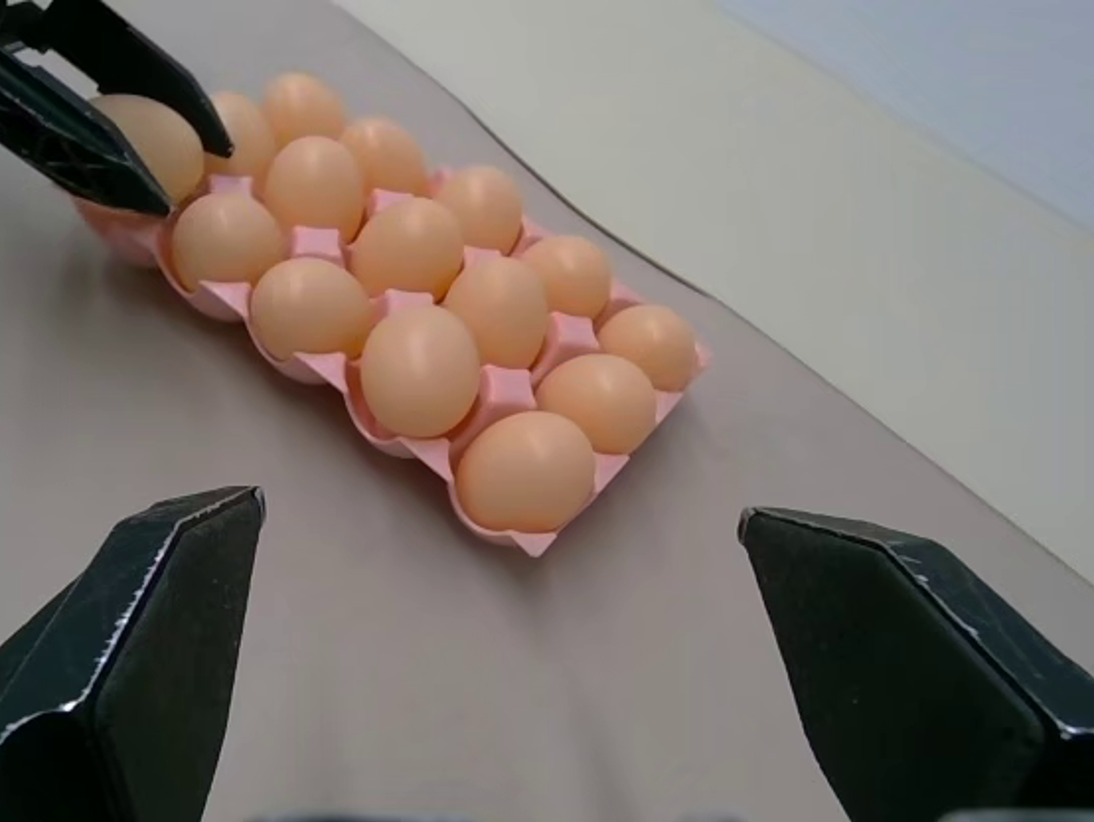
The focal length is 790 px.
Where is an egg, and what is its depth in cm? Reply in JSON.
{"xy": [421, 364], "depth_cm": 24.4}
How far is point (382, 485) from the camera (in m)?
0.27
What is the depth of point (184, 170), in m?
0.28
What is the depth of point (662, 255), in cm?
40.2
